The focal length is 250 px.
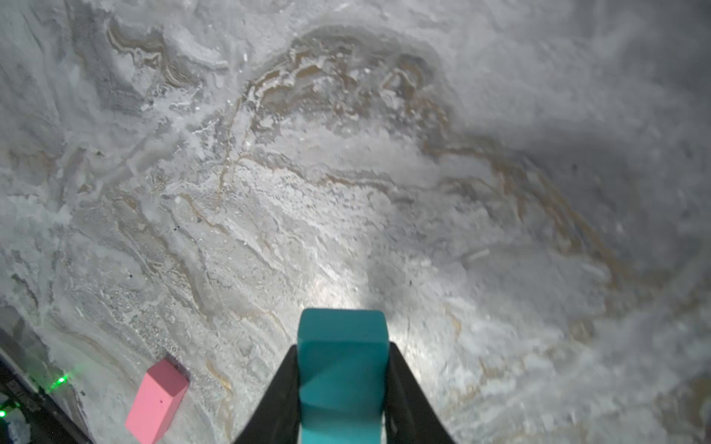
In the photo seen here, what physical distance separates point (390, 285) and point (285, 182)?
0.271ft

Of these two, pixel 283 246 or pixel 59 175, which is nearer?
pixel 283 246

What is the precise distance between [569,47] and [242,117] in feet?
0.543

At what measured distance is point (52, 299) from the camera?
21.4 cm

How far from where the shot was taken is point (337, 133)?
0.137m

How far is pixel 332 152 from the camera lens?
13.9cm

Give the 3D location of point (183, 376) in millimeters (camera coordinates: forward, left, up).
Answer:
(187, 121, -112)

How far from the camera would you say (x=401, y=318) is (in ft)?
0.460

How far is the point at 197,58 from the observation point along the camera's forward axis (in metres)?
0.153

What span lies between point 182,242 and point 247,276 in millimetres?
54

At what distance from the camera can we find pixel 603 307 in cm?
11.6

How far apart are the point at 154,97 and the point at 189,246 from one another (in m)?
0.094

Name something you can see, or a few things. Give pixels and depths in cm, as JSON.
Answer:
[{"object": "teal block", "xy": [343, 369], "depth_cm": 7.8}]

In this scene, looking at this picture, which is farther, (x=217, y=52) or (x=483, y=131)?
(x=217, y=52)

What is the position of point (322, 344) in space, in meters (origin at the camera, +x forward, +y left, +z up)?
(0.077, 0.007, -0.037)

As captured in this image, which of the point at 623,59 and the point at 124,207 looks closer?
the point at 623,59

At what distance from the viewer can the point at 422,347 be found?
0.457 feet

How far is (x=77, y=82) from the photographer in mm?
179
